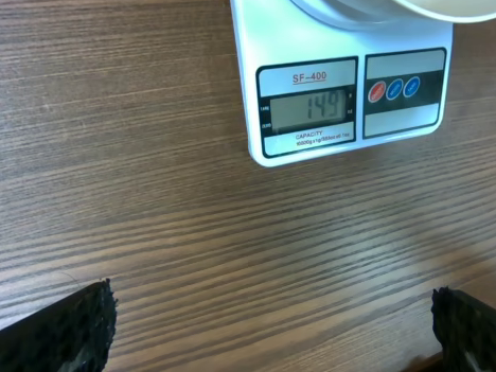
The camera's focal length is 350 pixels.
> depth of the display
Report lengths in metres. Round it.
Depth: 0.21 m.
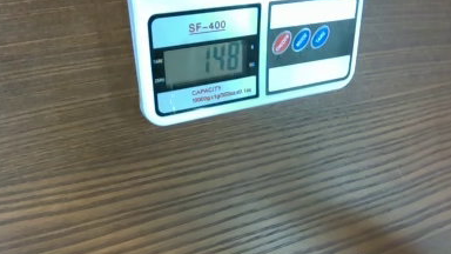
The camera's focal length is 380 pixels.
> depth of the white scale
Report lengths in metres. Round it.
Depth: 0.21 m.
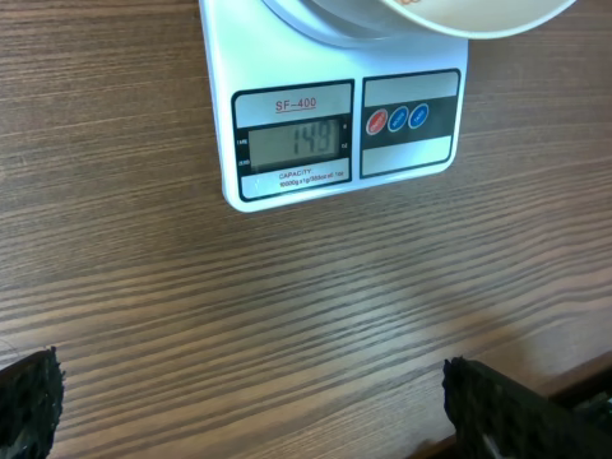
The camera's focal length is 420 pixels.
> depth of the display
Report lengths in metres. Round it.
Depth: 0.22 m.
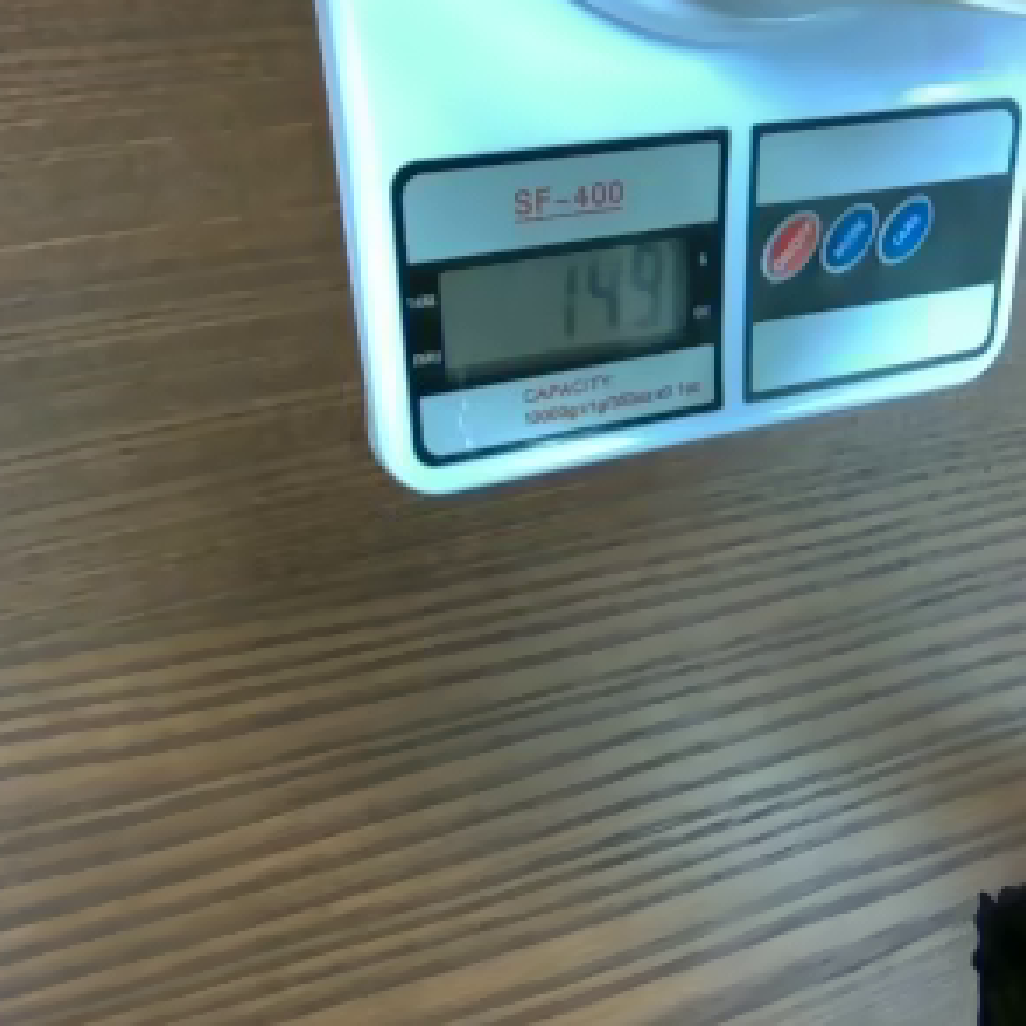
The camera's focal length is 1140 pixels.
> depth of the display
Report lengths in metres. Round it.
Depth: 0.22 m.
